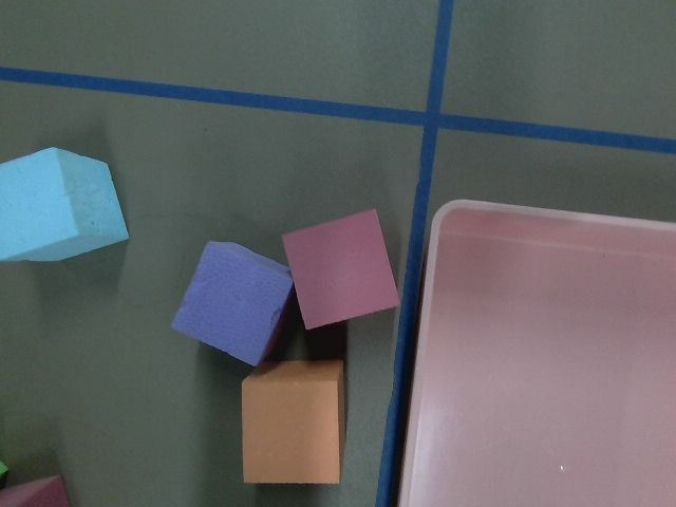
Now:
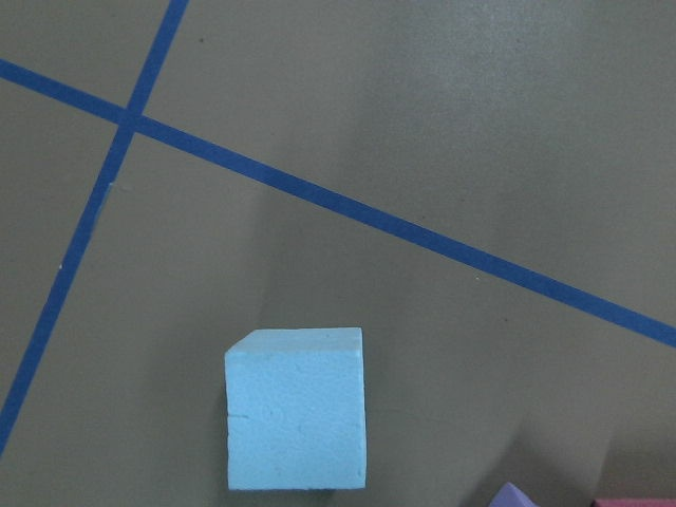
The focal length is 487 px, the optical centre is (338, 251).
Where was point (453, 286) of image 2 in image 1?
[201, 141]
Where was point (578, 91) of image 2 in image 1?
out of view
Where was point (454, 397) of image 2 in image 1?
[214, 214]
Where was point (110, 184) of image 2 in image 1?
out of view
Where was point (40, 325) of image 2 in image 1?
out of view
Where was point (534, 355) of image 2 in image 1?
[262, 175]
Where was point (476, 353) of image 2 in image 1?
[224, 181]
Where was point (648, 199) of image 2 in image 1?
[317, 56]
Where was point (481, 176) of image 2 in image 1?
[207, 65]
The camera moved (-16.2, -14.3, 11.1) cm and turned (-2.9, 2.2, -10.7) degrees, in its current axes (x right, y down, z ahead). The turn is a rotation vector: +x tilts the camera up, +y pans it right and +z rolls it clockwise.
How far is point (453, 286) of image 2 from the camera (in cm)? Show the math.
In image 1: (201, 141)
Lens distortion: small
Corrected for the turn = (201, 141) rotated by (2.9, -2.2, 10.7) degrees = (204, 88)
Disparity in x = 204 - 453 = -249 px
Pixels from centre = 204 - 338 = -134 px
Depth = (focal length * move right - pixels from centre * move ahead) / disparity = (487 * (-16.2) - (-134) * 11.1) / (-249) = (-7889.4 - (-1487.4)) / (-249) = -6402 / (-249) = 25.7 cm
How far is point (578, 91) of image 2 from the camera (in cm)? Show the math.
In image 1: out of view, so can't triangulate
Estimated depth ~ 25.5 cm
